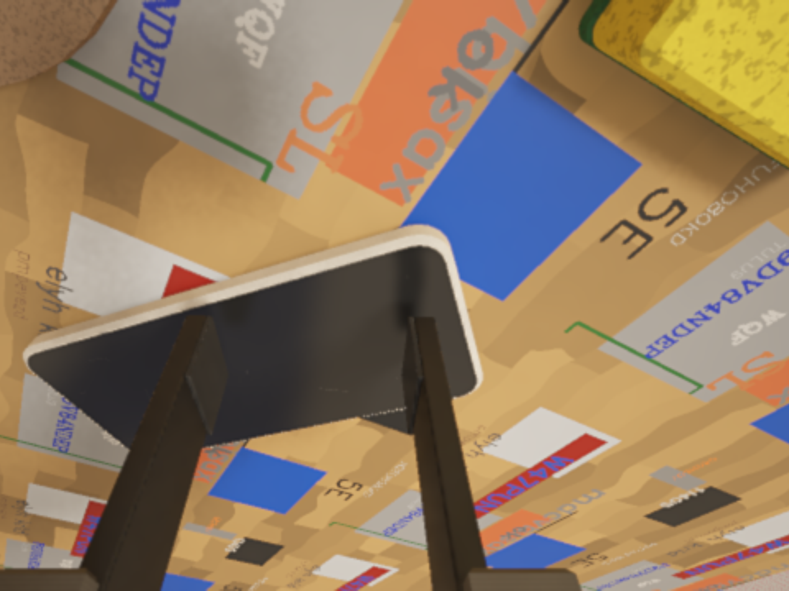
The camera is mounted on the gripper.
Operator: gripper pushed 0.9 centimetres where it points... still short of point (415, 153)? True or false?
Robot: true
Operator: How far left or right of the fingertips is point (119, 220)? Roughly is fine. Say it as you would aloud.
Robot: five centimetres to the left
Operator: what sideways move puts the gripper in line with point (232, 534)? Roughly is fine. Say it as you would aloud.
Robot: six centimetres to the left
